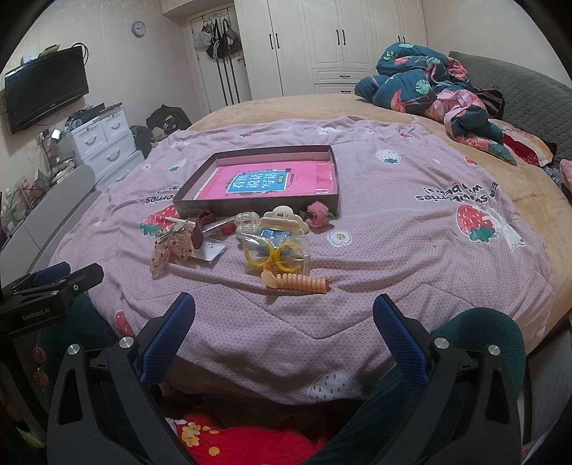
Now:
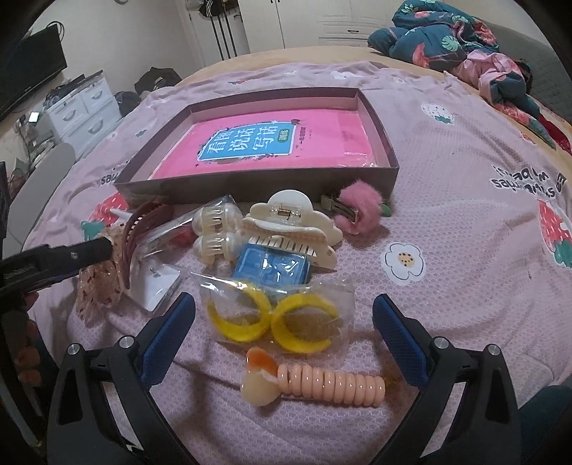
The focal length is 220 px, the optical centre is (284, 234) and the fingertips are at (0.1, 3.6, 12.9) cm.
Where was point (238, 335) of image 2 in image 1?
[259, 263]
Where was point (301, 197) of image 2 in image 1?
[288, 208]
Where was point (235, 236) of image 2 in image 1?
[257, 226]
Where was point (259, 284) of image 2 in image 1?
[269, 239]
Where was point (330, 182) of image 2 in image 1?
[304, 203]
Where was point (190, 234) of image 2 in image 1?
[231, 227]
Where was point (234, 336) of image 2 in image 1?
[257, 264]
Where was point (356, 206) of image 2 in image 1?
[314, 212]
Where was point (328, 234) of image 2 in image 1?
[300, 224]
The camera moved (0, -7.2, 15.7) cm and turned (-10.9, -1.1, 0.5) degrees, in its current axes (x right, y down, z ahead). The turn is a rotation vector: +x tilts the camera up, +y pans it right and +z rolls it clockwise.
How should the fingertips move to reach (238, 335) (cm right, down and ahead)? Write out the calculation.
Match in image 1: (259, 263)
Lens distortion: too large to triangulate
Depth by eye ≈ 11.1 cm
Right of the camera ≈ -2.5 cm
Down from the camera ≈ 5.6 cm
Offset = (right, down, depth) - fingertips = (-2.5, 5.6, 11.1) - (0.1, 3.6, 12.9) = (-2.6, 2.0, -1.8) cm
Between the fingers? maybe
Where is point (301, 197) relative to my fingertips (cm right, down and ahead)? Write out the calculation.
Match in image 1: (288, 208)
Lens distortion: small
With the camera's turn undone = (288, 208) rotated by (10.9, 1.1, -0.5) degrees = (292, 164)
Shift in y = 164 - 197 = -33 px
Pixels from centre = 164 - 234 = -70 px
Depth = (focal length · move down - pixels from centre · move ahead) / shift = (220 · (-7.2) - (-70) · 15.7) / (-33) = (-1584 - (-1099)) / (-33) = -485 / (-33) = 14.7 cm
Right of the camera = (x - centre x) · depth / focal length = (301 - 284) · 14.7 / 220 = 1.1 cm
Down from the camera = (y - centre y) · depth / focal length = (197 - 234) · 14.7 / 220 = -2.5 cm
Offset = (right, down, depth) - fingertips = (1.1, -2.5, 14.7) - (0.1, 3.6, 12.9) = (1.0, -6.1, 1.8) cm
Between the fingers? no
